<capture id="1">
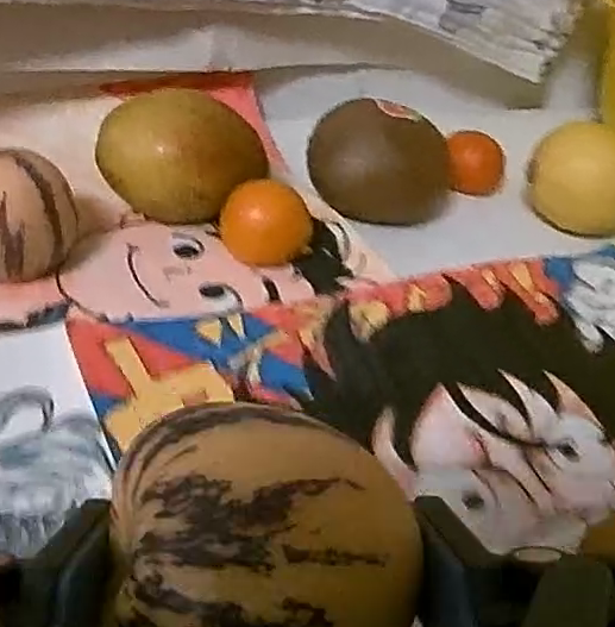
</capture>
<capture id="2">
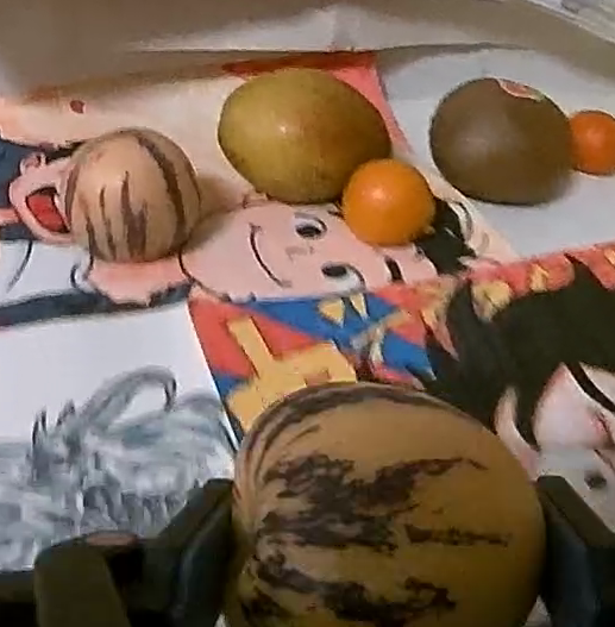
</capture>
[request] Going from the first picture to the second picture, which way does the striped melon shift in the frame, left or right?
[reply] right
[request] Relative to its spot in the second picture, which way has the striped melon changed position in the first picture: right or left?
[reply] left
